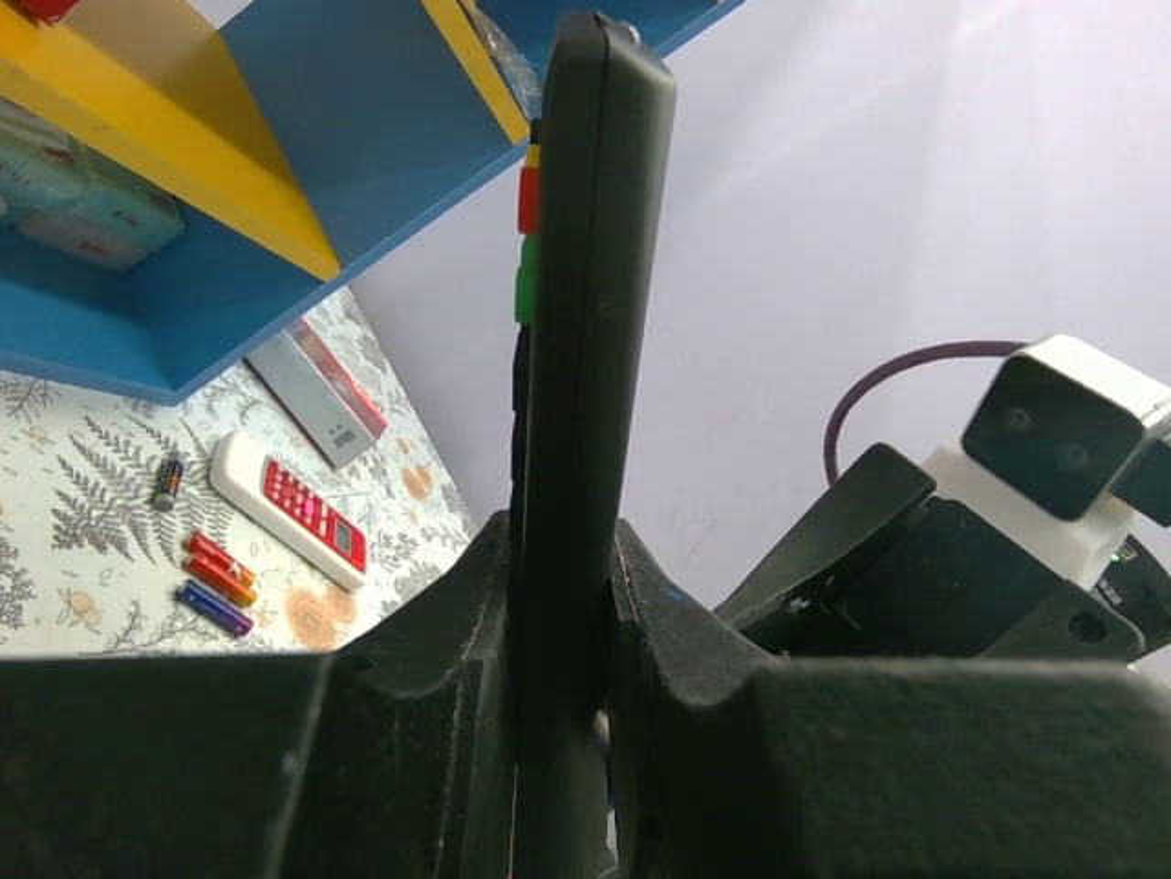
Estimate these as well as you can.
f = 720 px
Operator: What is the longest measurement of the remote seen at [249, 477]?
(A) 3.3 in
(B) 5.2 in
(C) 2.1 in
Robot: (B)
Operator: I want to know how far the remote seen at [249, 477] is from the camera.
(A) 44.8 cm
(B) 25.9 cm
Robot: (A)
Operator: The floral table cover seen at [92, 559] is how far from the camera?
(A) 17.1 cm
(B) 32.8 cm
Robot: (B)
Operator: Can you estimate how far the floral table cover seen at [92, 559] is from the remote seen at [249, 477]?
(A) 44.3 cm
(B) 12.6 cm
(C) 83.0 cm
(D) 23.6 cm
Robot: (B)
